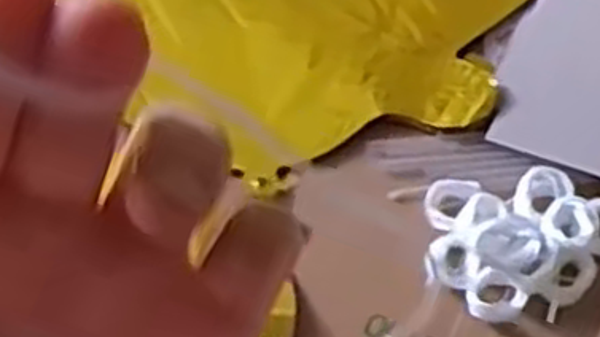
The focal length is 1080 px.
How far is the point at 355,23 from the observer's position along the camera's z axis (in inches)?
22.49

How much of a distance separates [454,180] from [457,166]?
12 millimetres

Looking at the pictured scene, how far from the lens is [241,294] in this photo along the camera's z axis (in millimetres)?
201

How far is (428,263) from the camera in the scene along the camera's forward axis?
482 millimetres

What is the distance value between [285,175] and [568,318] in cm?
14.8

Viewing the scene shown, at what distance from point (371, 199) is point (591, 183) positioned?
0.102 metres

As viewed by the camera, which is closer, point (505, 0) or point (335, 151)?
point (335, 151)

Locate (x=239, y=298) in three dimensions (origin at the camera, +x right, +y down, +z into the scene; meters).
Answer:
(-0.011, 0.024, 0.201)

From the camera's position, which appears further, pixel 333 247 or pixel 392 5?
pixel 392 5

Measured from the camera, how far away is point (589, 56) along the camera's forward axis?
1.800 feet

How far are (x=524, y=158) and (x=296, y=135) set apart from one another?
10.9 centimetres

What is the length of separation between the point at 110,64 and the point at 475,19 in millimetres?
445

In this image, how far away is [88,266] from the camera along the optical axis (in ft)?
0.647

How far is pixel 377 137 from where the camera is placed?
52.9cm

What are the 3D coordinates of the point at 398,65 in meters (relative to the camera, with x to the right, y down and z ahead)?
(0.050, -0.052, 0.552)

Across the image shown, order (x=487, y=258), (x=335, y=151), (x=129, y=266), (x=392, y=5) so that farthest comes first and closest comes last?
(x=392, y=5) → (x=335, y=151) → (x=487, y=258) → (x=129, y=266)

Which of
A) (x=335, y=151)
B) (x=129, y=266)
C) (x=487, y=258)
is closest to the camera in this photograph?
(x=129, y=266)

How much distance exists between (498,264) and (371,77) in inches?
5.16

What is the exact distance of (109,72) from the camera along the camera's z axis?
0.151m

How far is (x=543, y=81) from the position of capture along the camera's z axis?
540 mm

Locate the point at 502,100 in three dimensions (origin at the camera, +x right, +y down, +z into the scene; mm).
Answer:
(99, -33, 529)

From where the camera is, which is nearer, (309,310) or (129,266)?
(129,266)

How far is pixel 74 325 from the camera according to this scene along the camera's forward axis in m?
0.200
